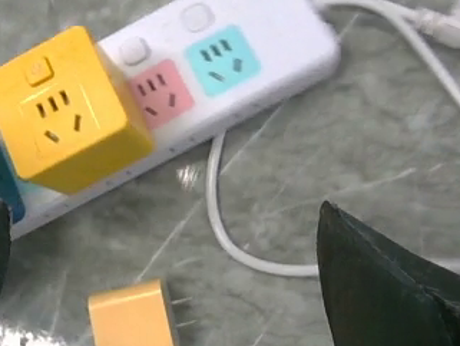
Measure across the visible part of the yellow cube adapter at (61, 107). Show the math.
True size ≈ 7.5 cm
Edge pixels: (31, 47), (97, 179)
Apparent size = √((97 - 31)² + (179 - 47)²) = 148 px
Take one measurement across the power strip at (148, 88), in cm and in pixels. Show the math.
True size ≈ 7.9 cm
Edge pixels: (119, 32), (181, 151)
Apparent size = √((181 - 119)² + (151 - 32)²) = 134 px
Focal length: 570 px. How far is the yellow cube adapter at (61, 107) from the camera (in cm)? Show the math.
Distance from the camera = focal length · true size / apparent size = 570 · 7.5 / 148 = 28.9 cm
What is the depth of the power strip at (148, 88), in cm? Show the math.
Distance from the camera = focal length · true size / apparent size = 570 · 7.9 / 134 = 33.6 cm
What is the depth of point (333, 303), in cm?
13.4
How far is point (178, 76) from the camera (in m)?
0.321
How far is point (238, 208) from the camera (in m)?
0.337
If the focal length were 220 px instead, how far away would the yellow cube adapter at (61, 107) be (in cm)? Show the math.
Distance from the camera = focal length · true size / apparent size = 220 · 7.5 / 148 = 11.1 cm
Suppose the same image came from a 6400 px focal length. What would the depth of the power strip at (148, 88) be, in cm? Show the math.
Distance from the camera = focal length · true size / apparent size = 6400 · 7.9 / 134 = 377.3 cm
